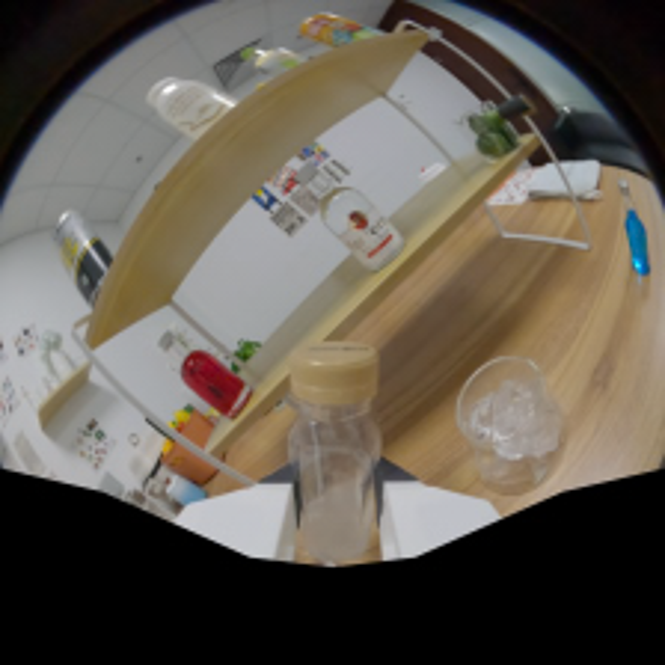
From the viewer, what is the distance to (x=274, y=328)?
2.098m

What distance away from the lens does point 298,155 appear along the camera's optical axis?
164.4 centimetres

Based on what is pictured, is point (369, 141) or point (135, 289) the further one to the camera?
point (369, 141)

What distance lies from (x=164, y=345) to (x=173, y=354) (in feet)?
0.039

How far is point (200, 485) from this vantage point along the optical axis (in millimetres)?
634

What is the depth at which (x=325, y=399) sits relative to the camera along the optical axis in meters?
0.087

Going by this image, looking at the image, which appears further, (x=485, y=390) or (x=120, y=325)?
(x=120, y=325)

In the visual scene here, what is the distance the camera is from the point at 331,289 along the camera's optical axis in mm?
281

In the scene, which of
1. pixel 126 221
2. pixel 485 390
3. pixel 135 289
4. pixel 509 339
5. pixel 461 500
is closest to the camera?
pixel 461 500

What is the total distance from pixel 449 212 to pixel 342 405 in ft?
0.525

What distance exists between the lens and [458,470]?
0.611 ft

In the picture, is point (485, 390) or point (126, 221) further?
point (126, 221)

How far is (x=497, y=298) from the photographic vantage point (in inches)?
11.55

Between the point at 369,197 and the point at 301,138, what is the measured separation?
179.5 cm

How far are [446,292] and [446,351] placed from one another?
0.461 ft

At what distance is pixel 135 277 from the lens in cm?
18.5

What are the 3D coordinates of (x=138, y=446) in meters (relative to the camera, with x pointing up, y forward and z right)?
(-0.354, 0.578, -0.611)

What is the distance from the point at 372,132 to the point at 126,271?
7.263 ft

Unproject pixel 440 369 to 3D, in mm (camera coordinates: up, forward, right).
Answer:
(-44, 299, 133)

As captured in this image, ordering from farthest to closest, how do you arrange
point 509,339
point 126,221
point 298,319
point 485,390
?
point 126,221 → point 298,319 → point 509,339 → point 485,390

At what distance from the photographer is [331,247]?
6.313ft

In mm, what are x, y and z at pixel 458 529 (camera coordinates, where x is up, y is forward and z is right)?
(-57, 52, 37)

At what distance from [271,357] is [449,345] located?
8.75 inches
